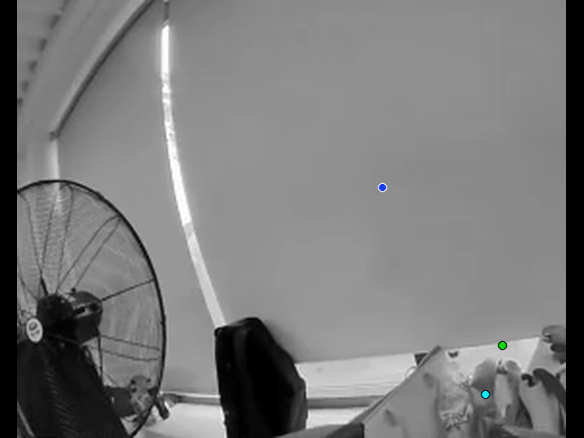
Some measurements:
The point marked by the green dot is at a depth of 62.3 cm.
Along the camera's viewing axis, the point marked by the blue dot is 82.0 cm out.
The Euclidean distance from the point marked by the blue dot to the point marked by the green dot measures 58.6 cm.
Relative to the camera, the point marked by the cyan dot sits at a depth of 57.2 cm.
